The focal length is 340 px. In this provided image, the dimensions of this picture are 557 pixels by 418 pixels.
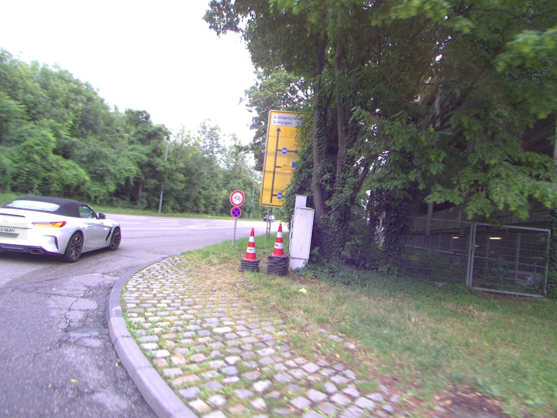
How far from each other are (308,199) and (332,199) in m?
0.78

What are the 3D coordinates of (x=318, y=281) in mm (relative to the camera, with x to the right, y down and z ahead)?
(935, 1632, 7993)

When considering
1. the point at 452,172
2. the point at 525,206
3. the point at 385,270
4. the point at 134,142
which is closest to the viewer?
the point at 525,206

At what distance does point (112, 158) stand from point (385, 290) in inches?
1289

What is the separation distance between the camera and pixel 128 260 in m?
9.04

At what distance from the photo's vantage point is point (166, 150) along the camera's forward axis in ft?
137

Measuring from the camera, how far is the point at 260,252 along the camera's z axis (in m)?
13.2

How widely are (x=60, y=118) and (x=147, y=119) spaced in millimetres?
7387

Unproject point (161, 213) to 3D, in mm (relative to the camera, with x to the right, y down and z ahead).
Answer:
(-13890, 562, 41913)

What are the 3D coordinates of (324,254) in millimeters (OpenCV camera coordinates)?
(1284, 1222, 9429)

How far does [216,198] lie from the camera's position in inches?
2394

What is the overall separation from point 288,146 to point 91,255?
13.2 meters

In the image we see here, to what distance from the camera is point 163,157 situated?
40192 millimetres

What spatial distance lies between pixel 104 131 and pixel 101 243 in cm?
3428

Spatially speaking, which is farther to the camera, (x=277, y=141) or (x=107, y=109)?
(x=107, y=109)

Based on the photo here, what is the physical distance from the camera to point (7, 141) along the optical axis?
26.3 metres

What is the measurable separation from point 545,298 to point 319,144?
733cm

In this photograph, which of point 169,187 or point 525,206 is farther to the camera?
point 169,187

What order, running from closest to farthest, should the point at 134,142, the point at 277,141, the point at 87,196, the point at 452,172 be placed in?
the point at 452,172
the point at 277,141
the point at 87,196
the point at 134,142

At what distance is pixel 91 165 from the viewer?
32142 mm

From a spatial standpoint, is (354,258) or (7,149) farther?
(7,149)

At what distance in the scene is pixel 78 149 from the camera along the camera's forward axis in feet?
106

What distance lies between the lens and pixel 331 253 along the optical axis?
9405mm
